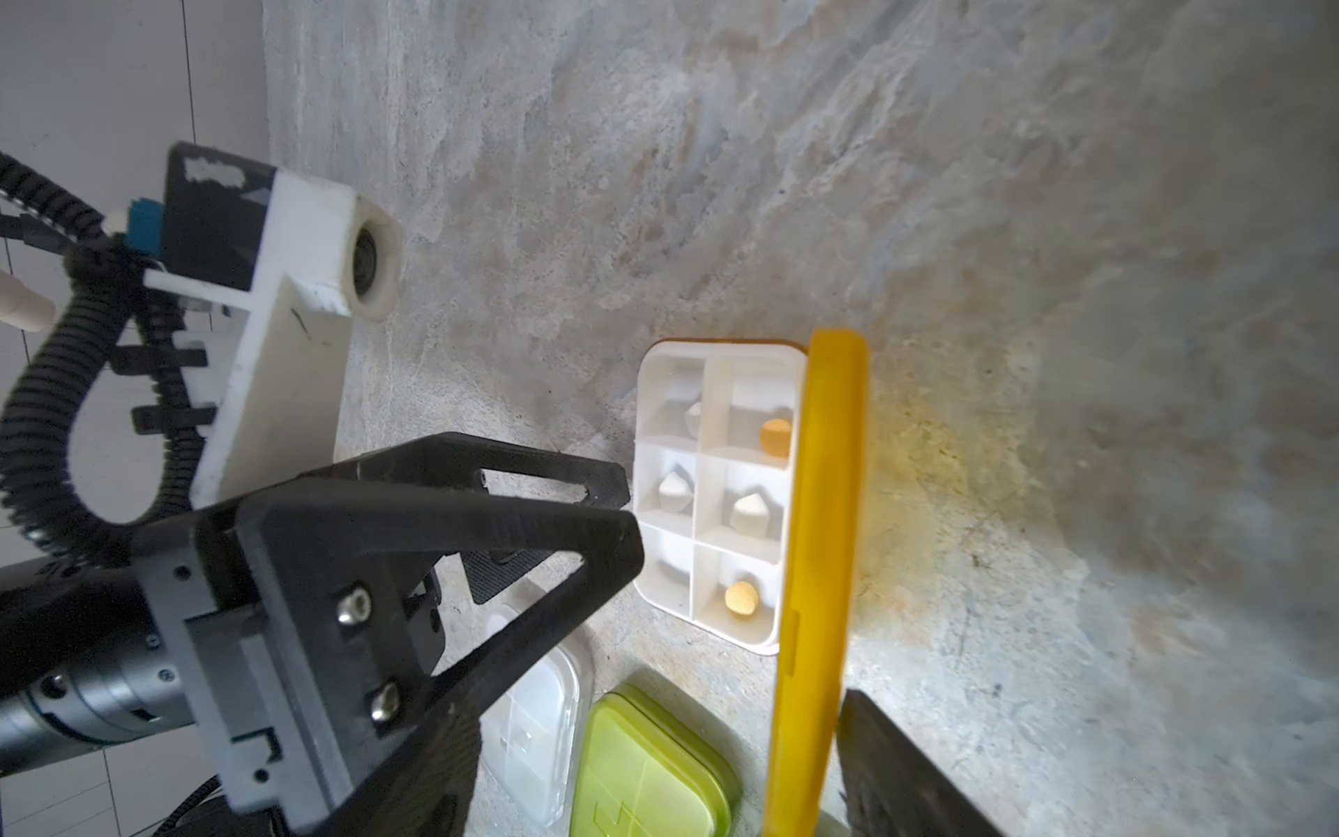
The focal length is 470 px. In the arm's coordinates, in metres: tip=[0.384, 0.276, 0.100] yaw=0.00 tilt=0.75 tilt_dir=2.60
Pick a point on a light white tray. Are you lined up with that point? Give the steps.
Light white tray: pixel (746, 379)
Where the gripper would land if it went straight down: (806, 583)
Offset right in the image ≈ -0.023 m
Offset up in the image ≈ 0.065 m
Image right, in the arm's axes = (cos(yaw), sin(yaw)) = (cos(0.00), sin(0.00)) = (1.000, 0.000)
Image up, in the arm's axes = (-sin(yaw), cos(yaw)) = (0.000, 1.000)
Move = offset right × image right + offset up × image up = -0.023 × (1.000, 0.000) + 0.065 × (0.000, 1.000) = (-0.023, 0.065) m
Goal = tip + move = (0.384, 0.276) + (-0.023, 0.065) = (0.361, 0.341) m
Distance to move = √((-0.023)² + 0.065²) = 0.069 m
Lined up (within 0.02 m)? 0.069 ≥ 0.02, so no
